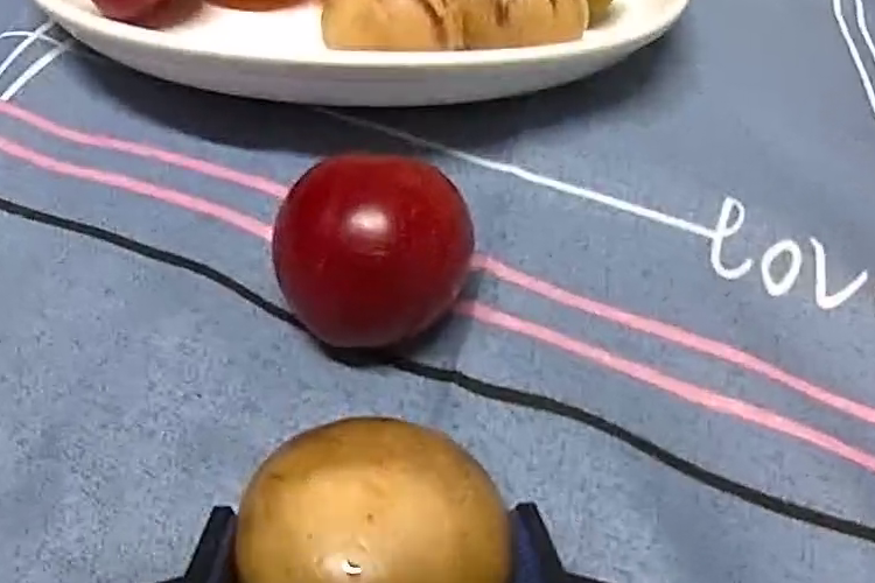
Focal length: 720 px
(1) Starting at the round tan fruit @ (372, 575) in the picture, would you move down or up to reach the white plate @ (389, 83)?
Solution: up
(2) Okay, so there's the round tan fruit @ (372, 575). Is the white plate @ (389, 83) farther from the camera than that, or closer?
Solution: farther
(3) Would the red plum turn out too wide for fingers spreading to 0.02m?
Solution: Yes
